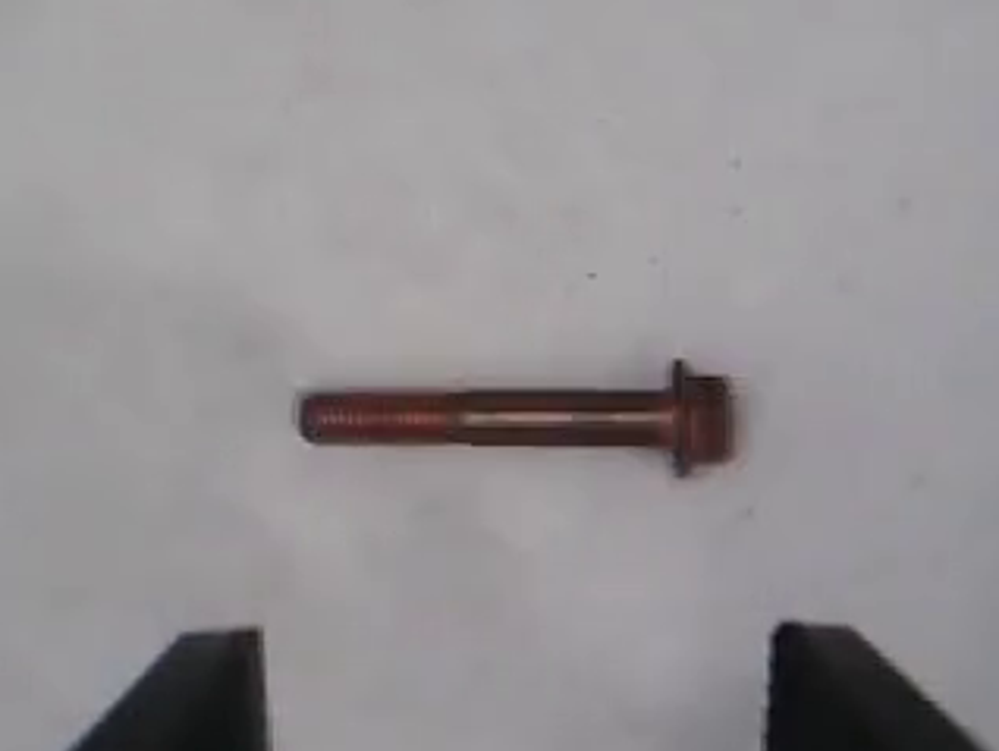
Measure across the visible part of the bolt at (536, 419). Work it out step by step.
Real size ≈ 7.3 cm
Edge pixels: (300, 419), (736, 419)
Apparent size = 736 − 300 = 436 px
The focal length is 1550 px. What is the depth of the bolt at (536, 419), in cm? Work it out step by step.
Depth = focal length × real size ÷ apparent size = 1550 × 7.3 ÷ 436 = 26.0 cm
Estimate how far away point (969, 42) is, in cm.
27.2
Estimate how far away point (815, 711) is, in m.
0.10
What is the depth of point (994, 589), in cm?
24.1
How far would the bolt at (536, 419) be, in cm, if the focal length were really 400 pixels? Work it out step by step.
Depth = focal length × real size ÷ apparent size = 400 × 7.3 ÷ 436 = 6.7 cm
